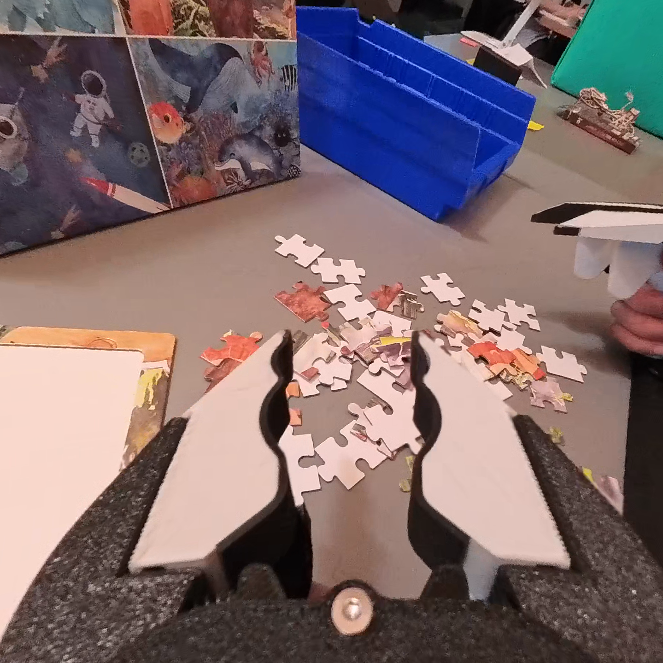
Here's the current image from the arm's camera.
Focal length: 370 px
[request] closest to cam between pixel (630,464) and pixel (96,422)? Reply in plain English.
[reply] Pixel (96,422) is nearer the lens.
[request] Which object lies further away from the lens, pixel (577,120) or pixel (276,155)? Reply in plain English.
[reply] Farther: pixel (577,120)
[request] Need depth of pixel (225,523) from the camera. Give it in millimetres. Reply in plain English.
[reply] Roughly 65 mm.
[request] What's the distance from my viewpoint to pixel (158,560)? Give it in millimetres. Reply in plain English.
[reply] Estimated at 60 mm.
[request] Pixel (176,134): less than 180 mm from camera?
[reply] No.
